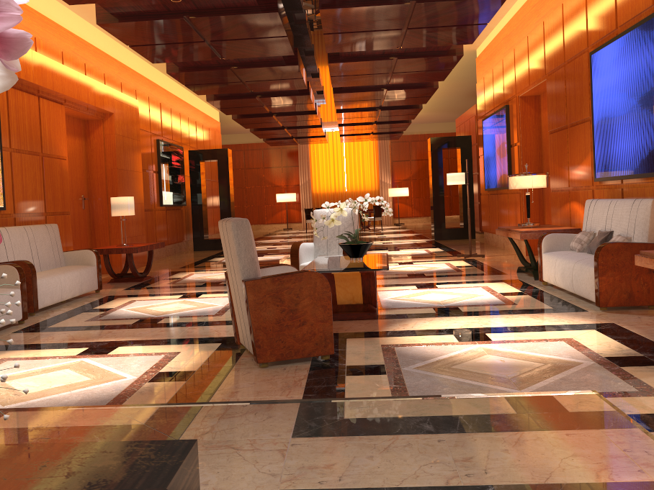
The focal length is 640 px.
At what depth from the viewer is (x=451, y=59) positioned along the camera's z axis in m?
10.3

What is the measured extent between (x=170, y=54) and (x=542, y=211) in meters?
6.40

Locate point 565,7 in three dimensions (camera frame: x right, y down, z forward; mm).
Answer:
(2999, -2996, 7992)

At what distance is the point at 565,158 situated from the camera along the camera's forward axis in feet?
27.3

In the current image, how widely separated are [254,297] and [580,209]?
5326 mm

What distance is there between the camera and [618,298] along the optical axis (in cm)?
545

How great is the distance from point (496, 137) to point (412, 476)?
38.6 feet

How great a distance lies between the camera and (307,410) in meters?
0.90

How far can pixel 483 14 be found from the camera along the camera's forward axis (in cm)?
787

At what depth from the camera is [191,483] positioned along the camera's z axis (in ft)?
2.23

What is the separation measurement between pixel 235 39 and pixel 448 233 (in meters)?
8.52

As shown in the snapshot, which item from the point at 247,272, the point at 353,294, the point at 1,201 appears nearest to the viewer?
the point at 247,272

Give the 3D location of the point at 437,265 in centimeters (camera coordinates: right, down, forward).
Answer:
(168, 31, 975)

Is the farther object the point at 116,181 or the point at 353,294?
the point at 116,181

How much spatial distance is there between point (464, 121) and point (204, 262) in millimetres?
10062

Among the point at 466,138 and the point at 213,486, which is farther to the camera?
the point at 466,138

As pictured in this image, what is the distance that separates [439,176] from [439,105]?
7.08 m

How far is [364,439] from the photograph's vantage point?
78 cm

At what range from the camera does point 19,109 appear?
7.90 metres

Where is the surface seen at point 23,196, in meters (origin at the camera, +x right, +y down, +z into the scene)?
(-3.81, -0.62, 7.93)

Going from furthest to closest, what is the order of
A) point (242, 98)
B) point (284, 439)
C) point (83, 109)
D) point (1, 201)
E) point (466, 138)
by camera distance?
point (466, 138)
point (242, 98)
point (83, 109)
point (1, 201)
point (284, 439)

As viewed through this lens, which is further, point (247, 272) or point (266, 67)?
point (266, 67)

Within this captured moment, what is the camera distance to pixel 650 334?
4549 millimetres
